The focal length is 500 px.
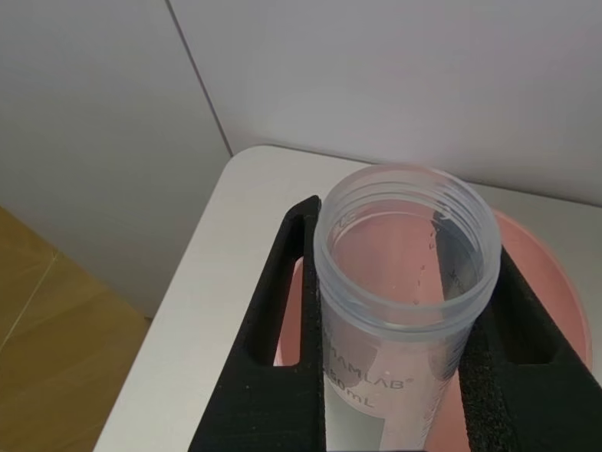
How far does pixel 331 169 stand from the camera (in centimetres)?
37.8

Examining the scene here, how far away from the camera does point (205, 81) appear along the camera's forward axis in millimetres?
351

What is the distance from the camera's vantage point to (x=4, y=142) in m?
0.535

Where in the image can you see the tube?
(385, 372)

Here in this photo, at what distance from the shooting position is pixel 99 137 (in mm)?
469

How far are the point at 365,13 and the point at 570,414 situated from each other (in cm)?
23.9

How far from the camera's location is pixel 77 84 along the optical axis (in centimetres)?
40.2

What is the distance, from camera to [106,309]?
1212mm

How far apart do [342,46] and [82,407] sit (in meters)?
1.081

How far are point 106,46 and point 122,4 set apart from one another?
4.7 centimetres

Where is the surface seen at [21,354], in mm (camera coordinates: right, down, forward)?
(-646, 300, 1197)

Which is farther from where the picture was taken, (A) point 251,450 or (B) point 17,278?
(B) point 17,278

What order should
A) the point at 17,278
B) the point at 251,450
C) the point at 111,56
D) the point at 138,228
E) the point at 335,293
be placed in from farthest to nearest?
the point at 17,278, the point at 138,228, the point at 111,56, the point at 335,293, the point at 251,450

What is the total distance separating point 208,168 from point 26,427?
3.142 ft

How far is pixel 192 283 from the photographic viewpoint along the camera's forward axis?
0.353 m

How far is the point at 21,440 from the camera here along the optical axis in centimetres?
109.6

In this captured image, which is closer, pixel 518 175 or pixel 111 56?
pixel 518 175

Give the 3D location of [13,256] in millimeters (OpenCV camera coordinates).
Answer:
(-741, 80, 1340)
